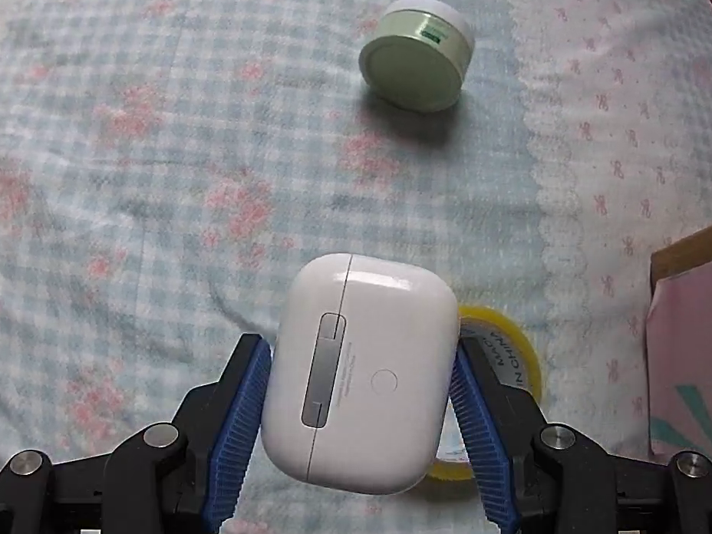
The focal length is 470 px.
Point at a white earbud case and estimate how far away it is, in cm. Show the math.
Position in the image: (361, 373)
Endpoints: (274, 357), (448, 392)
Apparent size = sqrt((448 - 274)^2 + (392 - 357)^2) = 177 px
Real size: about 4.0 cm
Distance = focal length * real size / apparent size = 470 * 4.0 / 177 = 10.6 cm
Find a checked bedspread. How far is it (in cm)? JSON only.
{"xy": [54, 143], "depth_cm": 26.8}
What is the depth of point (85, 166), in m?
0.268
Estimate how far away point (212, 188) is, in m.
0.278
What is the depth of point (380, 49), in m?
0.279
